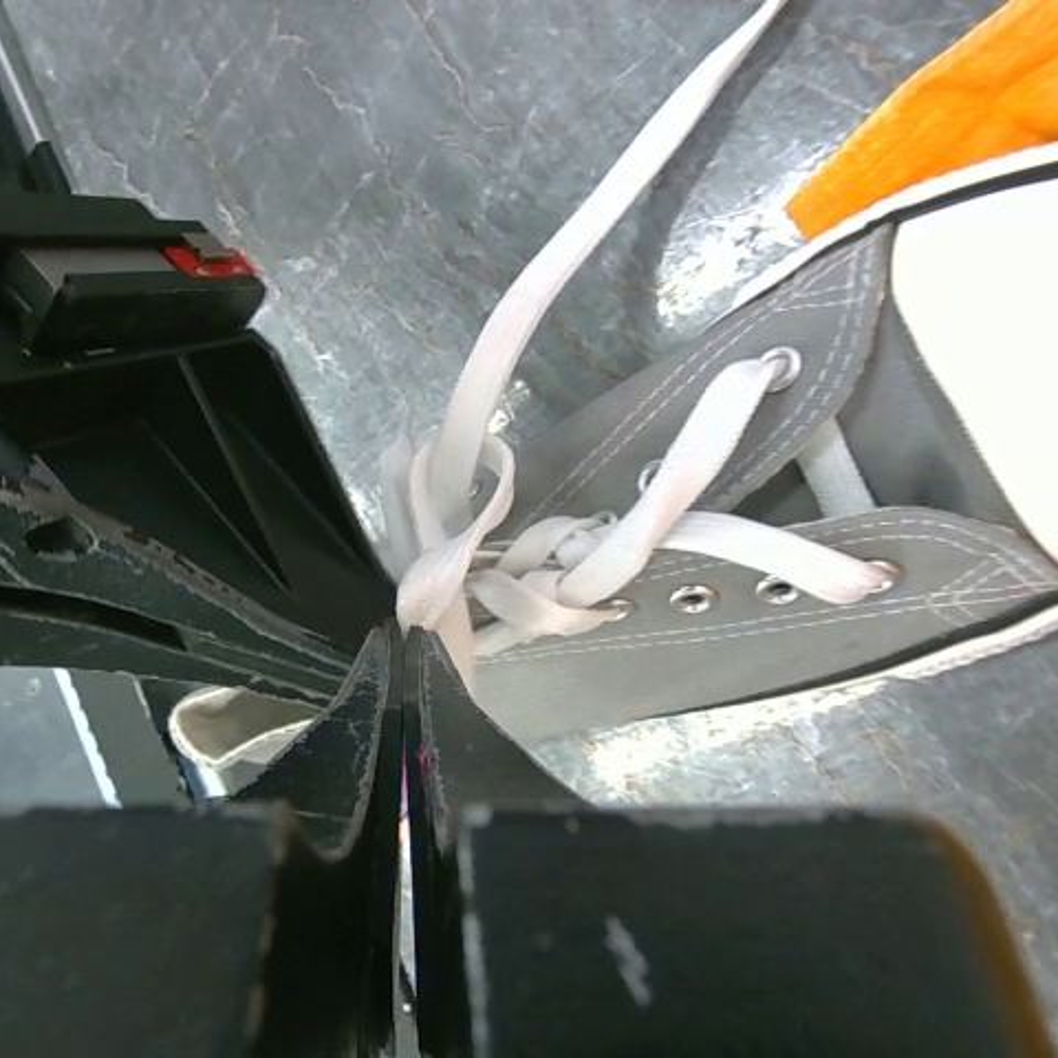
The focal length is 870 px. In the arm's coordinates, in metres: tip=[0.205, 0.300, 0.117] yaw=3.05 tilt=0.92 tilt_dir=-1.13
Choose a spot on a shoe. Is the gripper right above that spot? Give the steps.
Shoe: pixel (856, 486)
Spot straight below the gripper: (504, 616)
Gap right in the image ≈ 0.061 m
Gap up in the image ≈ 0.028 m
Image right, in the arm's axes = (cos(yaw), sin(yaw)) = (cos(3.05), sin(3.05)) = (-0.996, 0.091)
Image up, in the arm's axes = (-sin(yaw), cos(yaw)) = (-0.091, -0.996)
Move = gap right × image right + gap up × image up = 0.061 × (-0.996, 0.091) + 0.028 × (-0.091, -0.996) = (-0.063, -0.022) m
Goal = tip + move = (0.205, 0.300) + (-0.063, -0.022) = (0.142, 0.278) m
Distance to move = √((-0.063)² + (-0.022)²) = 0.067 m
Lined up (within 0.02 m)? 0.067 ≥ 0.02, so no
